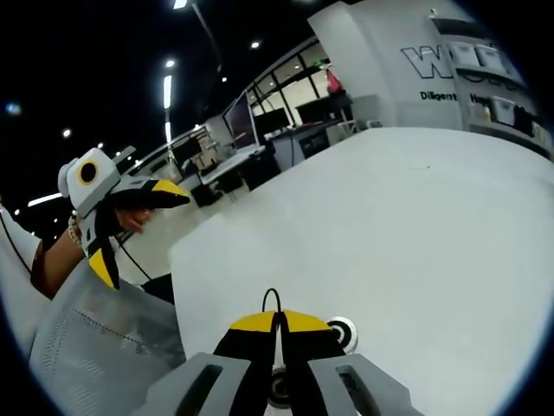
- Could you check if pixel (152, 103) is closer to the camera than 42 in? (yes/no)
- No
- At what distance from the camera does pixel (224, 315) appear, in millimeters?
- Approx. 217 mm
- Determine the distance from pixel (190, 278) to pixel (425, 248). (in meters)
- Approx. 0.392 m
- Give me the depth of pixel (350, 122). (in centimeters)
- Approx. 197.2 cm
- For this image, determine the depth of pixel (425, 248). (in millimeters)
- Approx. 176 mm
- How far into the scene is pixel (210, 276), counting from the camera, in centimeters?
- Approx. 30.1 cm
